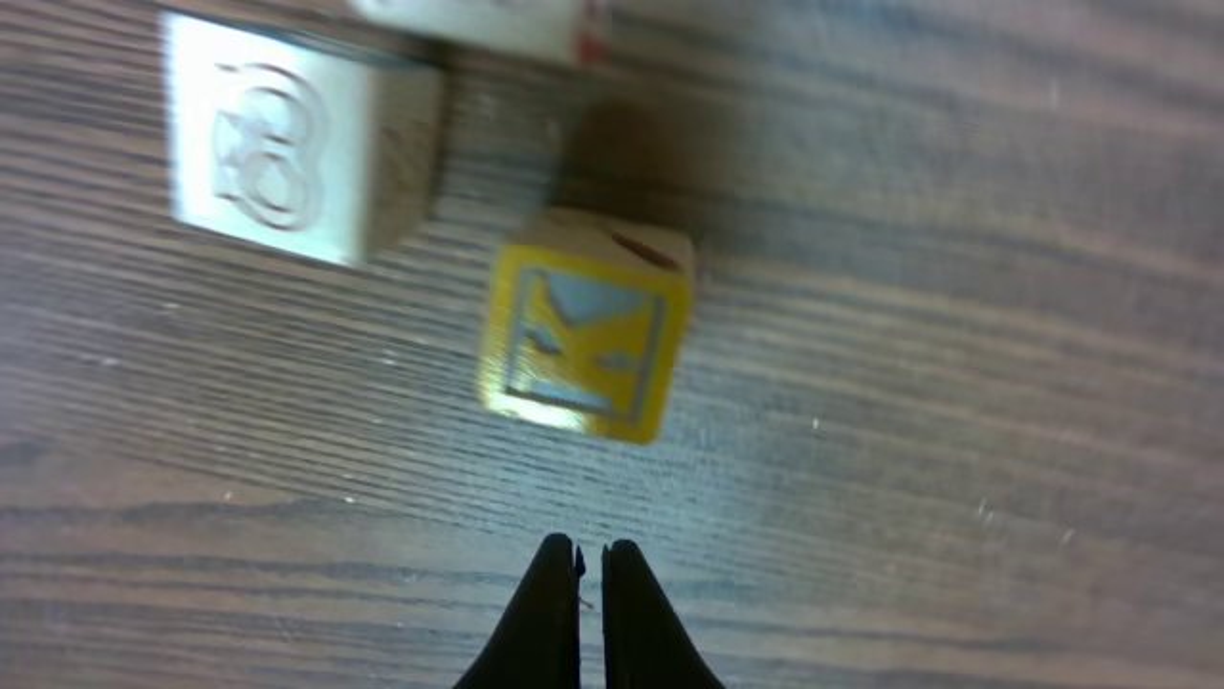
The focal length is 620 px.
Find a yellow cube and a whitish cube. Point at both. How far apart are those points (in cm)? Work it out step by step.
Yellow cube: pixel (584, 333), depth ≈ 9.6 cm
Whitish cube: pixel (289, 138), depth ≈ 8.9 cm
Offset across the image ≈ 5.1 cm
Depth offset = 9.6 - 8.9 = 0.7 cm
Distance = sqrt(offset across the image^2 + depth offset^2) = sqrt(5.1^2 + 0.7^2) = 5.1 cm
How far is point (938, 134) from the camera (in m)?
0.108
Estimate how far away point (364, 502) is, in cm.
15.3
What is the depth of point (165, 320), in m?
0.139
